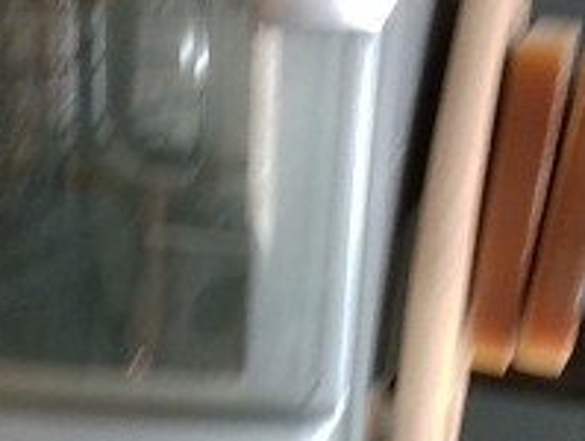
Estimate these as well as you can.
**How far away does the spot at (454, 386) sit from the point where this was shot (cm)? Number only.**
23.5

**How far away does the spot at (474, 7) sit from the point where this was shot (cm)? Number only.**
22.6

**How far away does the spot at (22, 321) sit from the point where this was shot (cm)? Number only.**
21.7

**How far away does the spot at (277, 4) sit from the point where this was shot (cm)? Number only.**
13.8

**How far away does the spot at (245, 333) sit from the point where this was shot (cm)? Number only.**
20.0

**How far away does the spot at (498, 421) sit from the point where this was shot (cm)? Number only.**
51.1

**the spot at (398, 213) further than 30 cm from cam**
No.

